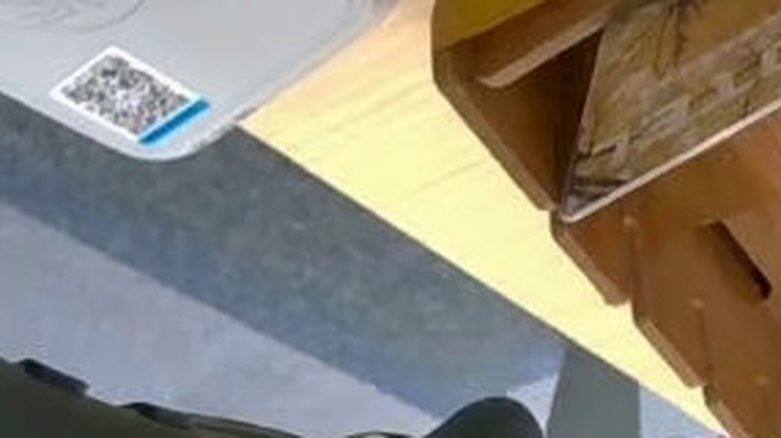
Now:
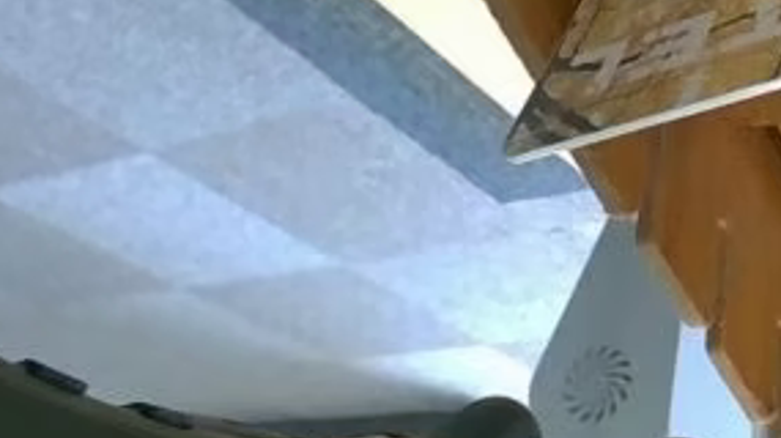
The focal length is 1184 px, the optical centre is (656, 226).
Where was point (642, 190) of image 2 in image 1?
[630, 281]
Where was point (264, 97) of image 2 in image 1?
[189, 359]
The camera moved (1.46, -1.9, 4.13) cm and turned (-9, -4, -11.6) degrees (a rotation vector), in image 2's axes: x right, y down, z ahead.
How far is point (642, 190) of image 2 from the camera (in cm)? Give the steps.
Same point in image 1: (630, 281)
Lens distortion: small
Without the rotation = (630, 281) rotated by (9, 4, 11.6) degrees = (721, 98)
Shift in y = 98 − 190 = -92 px
Pixels from centre = 98 − 226 = -128 px
Depth = (focal length × move down − pixels from centre × move ahead) / shift = (1184 × (-1.9) − (-128) × 4.13) / (-92) = (-2249.6 − (-528.64)) / (-92) = -1720.96 / (-92) = 18.7 cm
